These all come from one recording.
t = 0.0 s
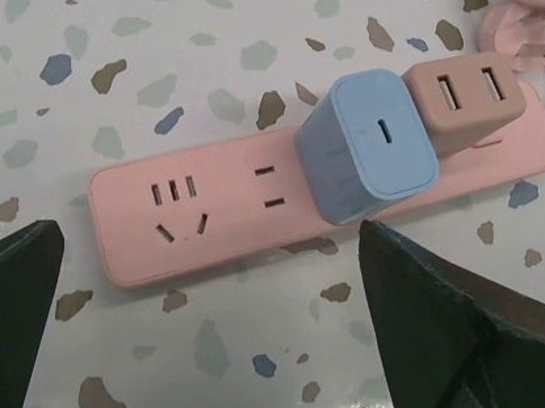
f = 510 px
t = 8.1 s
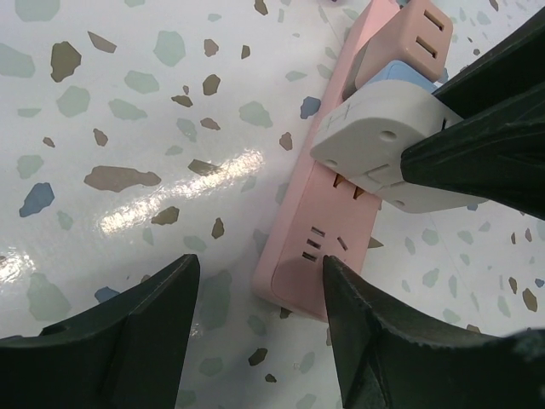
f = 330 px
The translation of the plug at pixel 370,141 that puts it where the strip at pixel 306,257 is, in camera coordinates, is 0.020 metres left, 0.046 metres down and 0.032 metres forward.
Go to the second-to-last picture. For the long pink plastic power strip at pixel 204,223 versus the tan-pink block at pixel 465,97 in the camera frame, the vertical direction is down.
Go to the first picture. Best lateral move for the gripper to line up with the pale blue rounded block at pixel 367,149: right.
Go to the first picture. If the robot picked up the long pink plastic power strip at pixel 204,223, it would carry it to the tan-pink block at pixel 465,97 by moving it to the right in the frame.
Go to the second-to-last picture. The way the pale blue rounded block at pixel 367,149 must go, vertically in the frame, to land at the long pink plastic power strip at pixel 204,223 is down.
